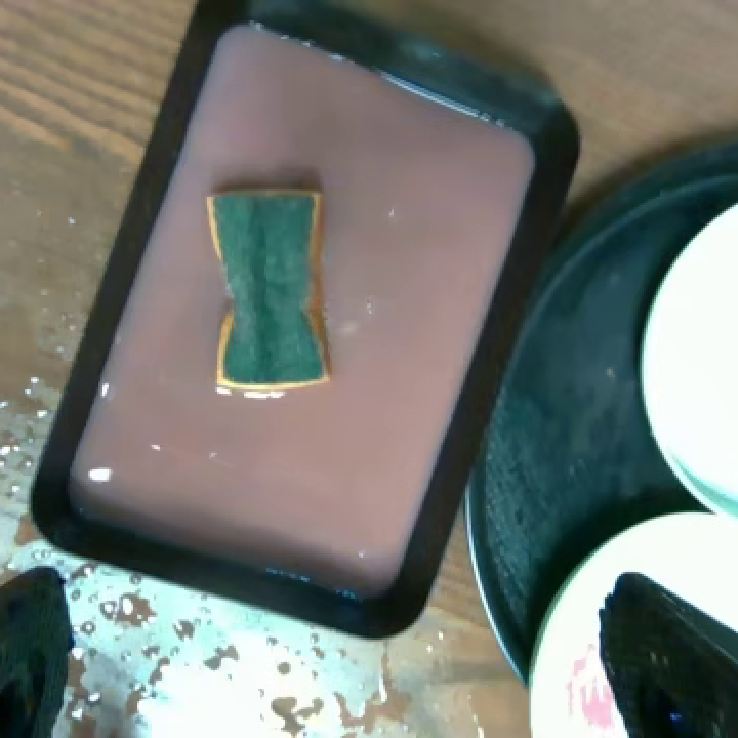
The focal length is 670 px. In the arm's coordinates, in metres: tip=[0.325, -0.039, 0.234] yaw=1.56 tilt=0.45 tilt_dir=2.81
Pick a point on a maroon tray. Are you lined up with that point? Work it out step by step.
Maroon tray: at (353, 452)
Spot straight below the gripper: (263, 424)
Offset right in the image: about 0.046 m
Offset up in the image: about -0.015 m
Image right, in the arm's axes = (cos(yaw), sin(yaw)) = (cos(1.56), sin(1.56)) = (0.011, 1.000)
Image up, in the arm's axes = (-sin(yaw), cos(yaw)) = (-1.000, 0.011)
Move = offset right * image right + offset up * image up = 0.046 * (0.011, 1.000) + (-0.015) * (-1.000, 0.011) = (0.016, 0.046) m
Goal = tip + move = (0.325, -0.039) + (0.016, 0.046) = (0.341, 0.007) m
Length of the move = sqrt(0.016^2 + 0.046^2) = 0.049 m
Lined up (within 0.02 m)? 0.049 >= 0.02, so no
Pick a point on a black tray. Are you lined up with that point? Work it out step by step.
Black tray: at (538, 472)
Spot straight below the gripper: (263, 424)
Offset right in the image: about 0.145 m
Offset up in the image: about -0.026 m
Image right, in the arm's axes = (cos(yaw), sin(yaw)) = (cos(1.56), sin(1.56)) = (0.011, 1.000)
Image up, in the arm's axes = (-sin(yaw), cos(yaw)) = (-1.000, 0.011)
Move = offset right * image right + offset up * image up = 0.145 * (0.011, 1.000) + (-0.026) * (-1.000, 0.011) = (0.028, 0.145) m
Goal = tip + move = (0.325, -0.039) + (0.028, 0.145) = (0.353, 0.106) m
Length of the move = sqrt(0.028^2 + 0.145^2) = 0.148 m
Lined up (within 0.02 m)? 0.148 >= 0.02, so no
